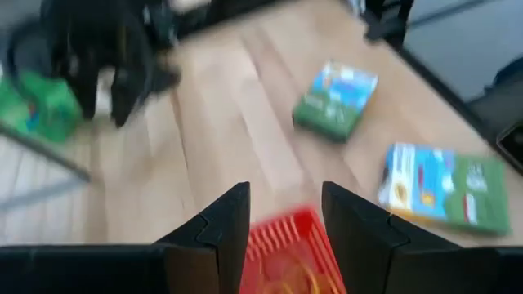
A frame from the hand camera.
Question: From the jaws, how far left or right is the red tray at [291, 266]? (in cm) Use a full sentence.
Answer: Relative to the jaws, the side-to-side position of the red tray at [291, 266] is 1.7 cm right.

Question: How far forward along the gripper's axis does the red tray at [291, 266] sit relative to the gripper's fingertips? (in cm) Use a full sentence.
Answer: Ignoring sideways offset, the red tray at [291, 266] is ahead of the fingertips along the tool axis by 10.7 cm.

Question: Up-down offset from the TCP line to the red tray at [291, 266], per the wrist camera? (in cm) Use a full sentence.
Answer: In the wrist camera image, the vertical offset of the red tray at [291, 266] from the gripper's pointing line is 14.1 cm down.

